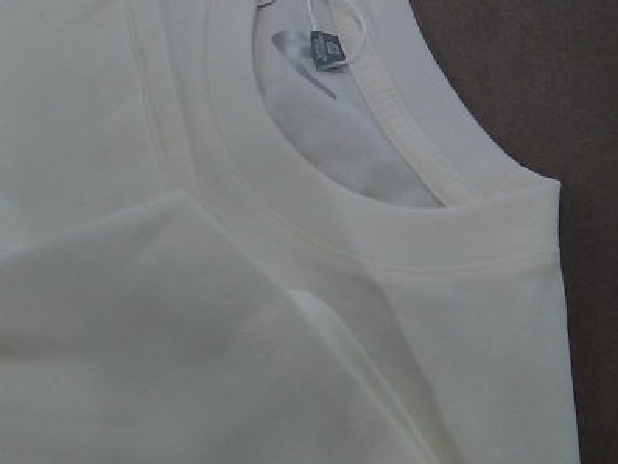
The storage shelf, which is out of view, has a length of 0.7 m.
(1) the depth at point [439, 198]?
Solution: 9.3 in
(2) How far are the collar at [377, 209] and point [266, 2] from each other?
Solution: 4.0 in
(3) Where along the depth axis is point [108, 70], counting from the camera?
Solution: 11.9 in
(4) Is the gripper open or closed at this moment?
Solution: The gripper is not visible in this photograph, so whether it is open or closed cannot be determined.
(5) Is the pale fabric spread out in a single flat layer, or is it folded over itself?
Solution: The pale fabric is folded over itself.
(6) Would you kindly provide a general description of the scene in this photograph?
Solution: A cream or off-white garment with a round neckline lies on a dark brownish surface. A small dark tag with pale markings is visible inside the neckline. Parts of the fabric overlap on the left and in the lower portion of the view.
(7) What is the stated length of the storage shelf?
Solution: The stated length of the storage shelf is 0.7 m.
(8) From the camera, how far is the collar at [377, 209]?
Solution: 9.6 in
